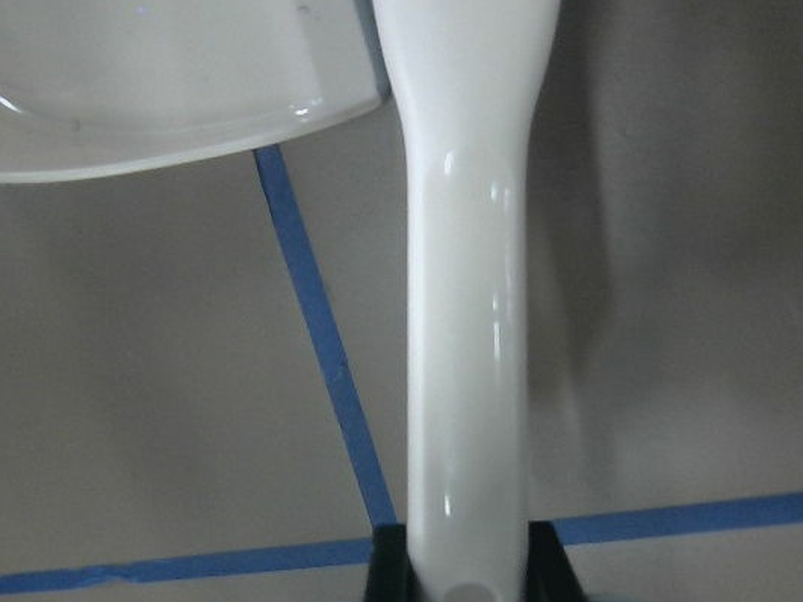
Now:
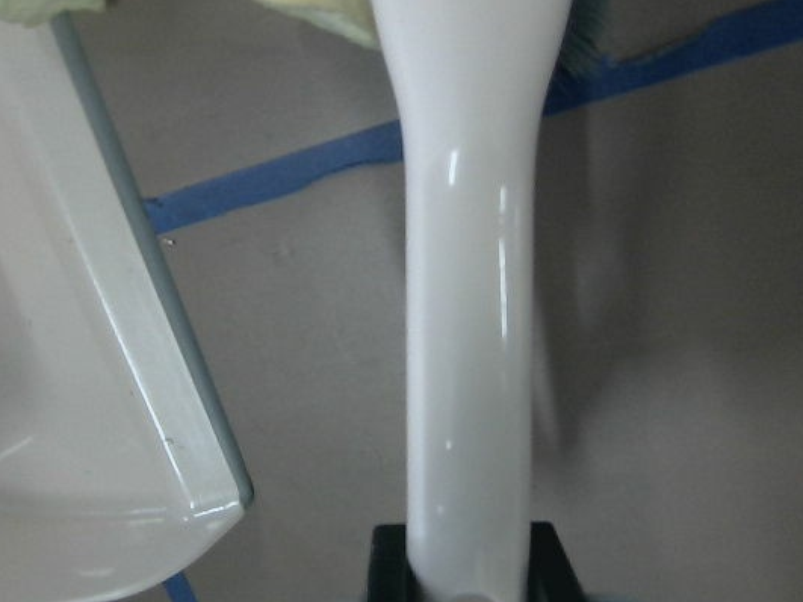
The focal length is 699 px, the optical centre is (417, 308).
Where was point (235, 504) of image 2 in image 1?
[368, 94]
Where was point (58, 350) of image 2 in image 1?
out of view
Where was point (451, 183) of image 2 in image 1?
moved
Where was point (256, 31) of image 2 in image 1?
out of view
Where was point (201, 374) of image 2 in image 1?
out of view
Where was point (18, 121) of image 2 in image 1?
out of view
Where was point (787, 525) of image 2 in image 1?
out of view
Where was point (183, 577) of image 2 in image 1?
[299, 213]
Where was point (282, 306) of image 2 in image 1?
out of view
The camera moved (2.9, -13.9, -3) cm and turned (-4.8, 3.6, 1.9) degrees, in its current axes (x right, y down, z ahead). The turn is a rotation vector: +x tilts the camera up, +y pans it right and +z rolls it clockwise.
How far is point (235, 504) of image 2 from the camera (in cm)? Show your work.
Match in image 1: (368, 94)
Lens distortion: small
Without the rotation = (368, 94) rotated by (4.8, -3.6, -1.9) degrees = (313, 29)
Parallax in y = 29 - 504 = -475 px
Pixels from centre = 29 - 308 = -279 px
Depth = (focal length × move down - pixels from centre × move ahead) / parallax = (699 × (-13.9) - (-279) × (-3)) / (-475) = (-9716.1 - 837) / (-475) = -10553.1 / (-475) = 22.2 cm
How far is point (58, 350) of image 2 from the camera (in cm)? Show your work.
Match in image 1: out of view, so can't triangulate
Depth by eye ≈ 21.6 cm
